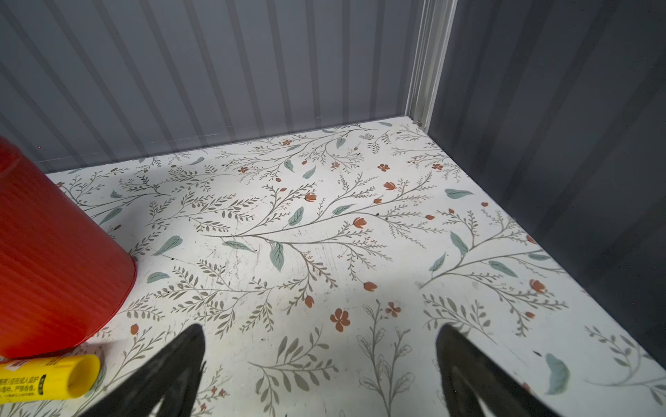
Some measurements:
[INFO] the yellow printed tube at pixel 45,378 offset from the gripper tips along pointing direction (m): 0.033
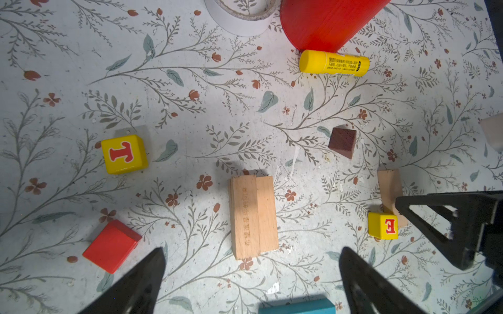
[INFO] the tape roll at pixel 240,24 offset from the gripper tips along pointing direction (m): 0.191
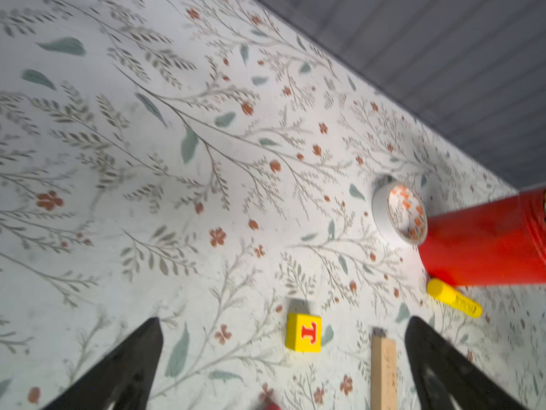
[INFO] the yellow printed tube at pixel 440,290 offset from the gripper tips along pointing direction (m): 0.189
